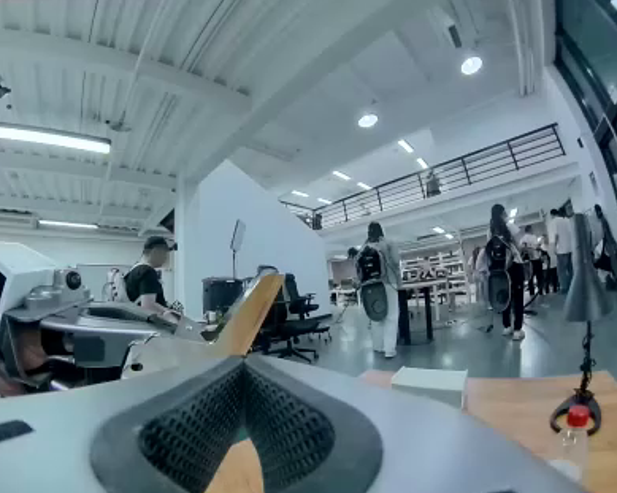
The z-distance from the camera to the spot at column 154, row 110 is 181.8 centimeters.
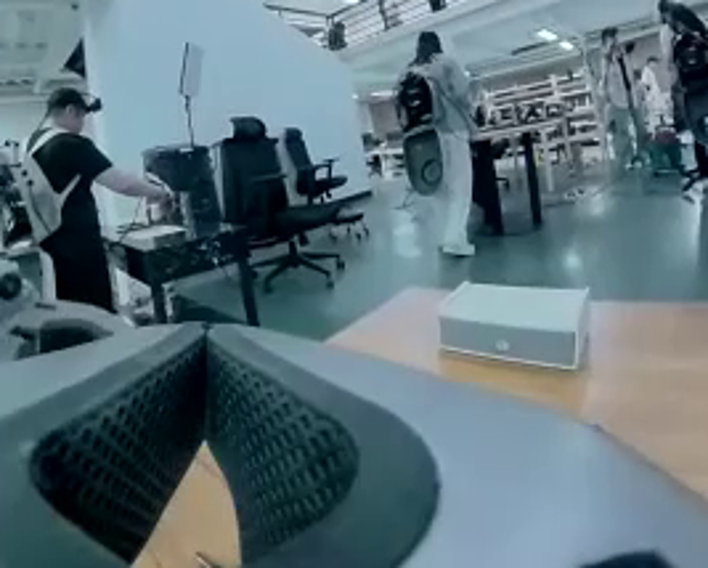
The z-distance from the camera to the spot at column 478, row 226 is 323.0 centimeters.
